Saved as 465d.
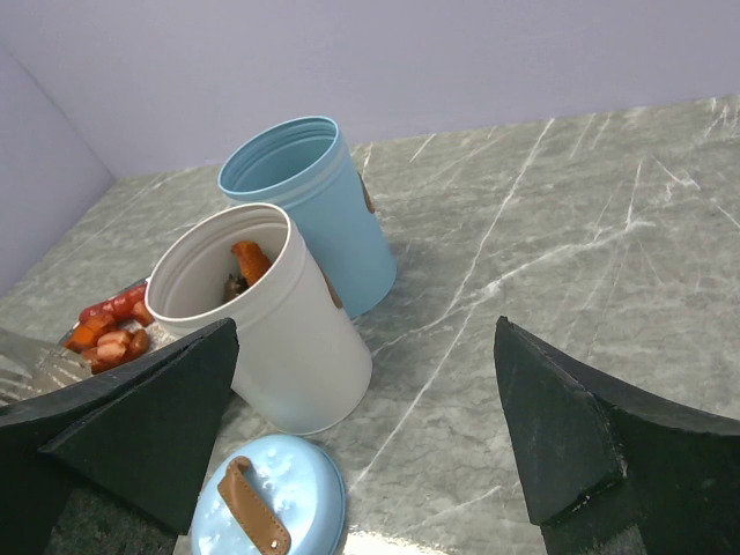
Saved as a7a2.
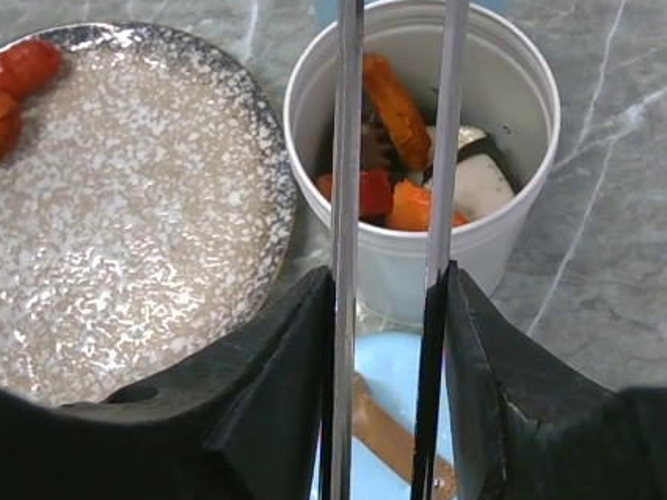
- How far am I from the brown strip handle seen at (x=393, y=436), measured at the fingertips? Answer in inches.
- 6.8 inches.
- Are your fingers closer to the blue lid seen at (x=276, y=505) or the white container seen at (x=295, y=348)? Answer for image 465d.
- The white container.
